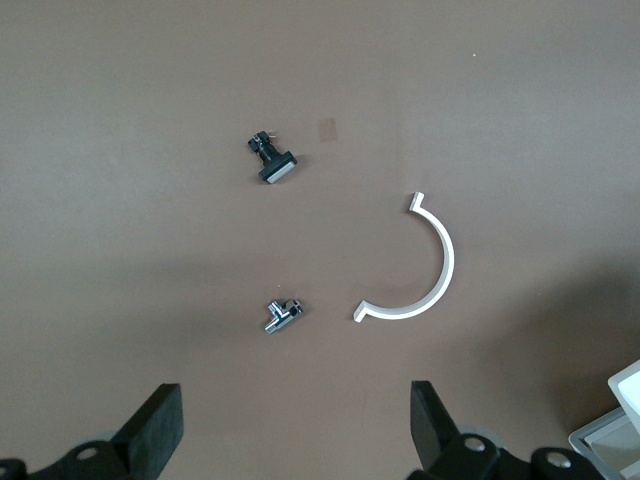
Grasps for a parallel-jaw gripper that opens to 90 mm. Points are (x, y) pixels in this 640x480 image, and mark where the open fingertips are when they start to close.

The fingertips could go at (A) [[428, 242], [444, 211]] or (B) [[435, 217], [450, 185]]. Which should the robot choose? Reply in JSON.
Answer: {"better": "A", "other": "finger_hits_object"}

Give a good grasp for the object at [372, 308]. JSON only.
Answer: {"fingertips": [[431, 278], [450, 288]]}

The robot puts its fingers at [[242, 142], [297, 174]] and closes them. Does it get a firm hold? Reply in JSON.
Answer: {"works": true}

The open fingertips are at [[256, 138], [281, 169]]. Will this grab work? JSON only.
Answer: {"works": false, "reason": "too_narrow"}

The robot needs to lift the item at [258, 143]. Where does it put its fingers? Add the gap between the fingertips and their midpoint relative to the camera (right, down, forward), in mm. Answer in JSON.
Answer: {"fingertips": [[255, 172], [296, 151]], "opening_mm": 62, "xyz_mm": [-63, -111, 520]}

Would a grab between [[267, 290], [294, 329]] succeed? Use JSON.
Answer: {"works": true}

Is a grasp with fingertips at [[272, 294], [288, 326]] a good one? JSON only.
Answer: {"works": true}

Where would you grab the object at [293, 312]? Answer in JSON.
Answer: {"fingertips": [[269, 294], [291, 326]]}

